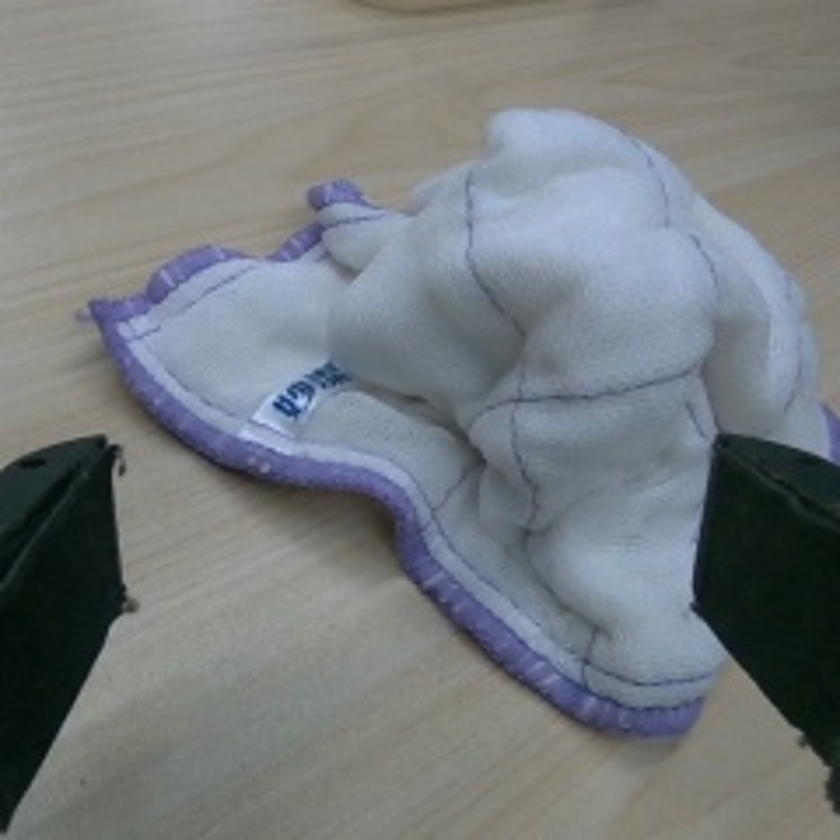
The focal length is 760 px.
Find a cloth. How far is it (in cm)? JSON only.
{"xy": [488, 355], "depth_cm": 14.3}
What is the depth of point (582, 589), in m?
0.143
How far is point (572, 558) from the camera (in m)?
0.144
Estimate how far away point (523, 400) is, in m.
0.135
